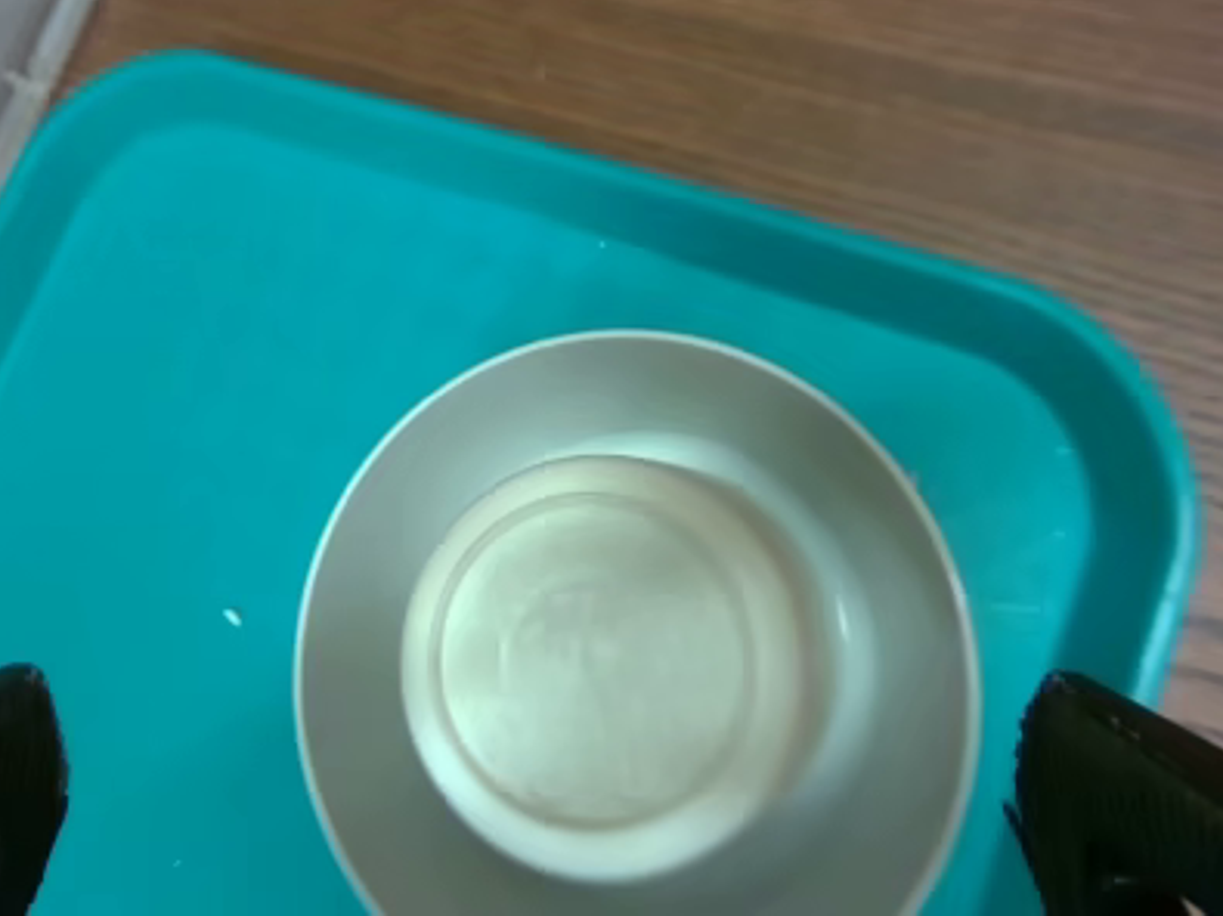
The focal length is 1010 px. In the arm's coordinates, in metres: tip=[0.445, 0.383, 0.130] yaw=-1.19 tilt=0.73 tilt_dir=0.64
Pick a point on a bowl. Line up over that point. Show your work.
Bowl: at (639, 654)
Going straight down, the gripper lands at: (668, 673)
Gap right in the picture ≈ -0.006 m
Gap up in the picture ≈ 0.004 m
Picture right, in the arm's axes = (cos(yaw), sin(yaw)) = (cos(-1.19), sin(-1.19)) = (0.372, -0.928)
Picture up, in the arm's axes = (-sin(yaw), cos(yaw)) = (0.928, 0.372)
Move = gap right × picture right + gap up × picture up = -0.006 × (0.372, -0.928) + 0.004 × (0.928, 0.372) = (0.001, 0.007) m
Goal = tip + move = (0.445, 0.383) + (0.001, 0.007) = (0.446, 0.390) m
Length of the move = √(0.001² + 0.007²) = 0.007 m
Lined up before the move (within 0.02 m)? 0.007 < 0.02, so yes
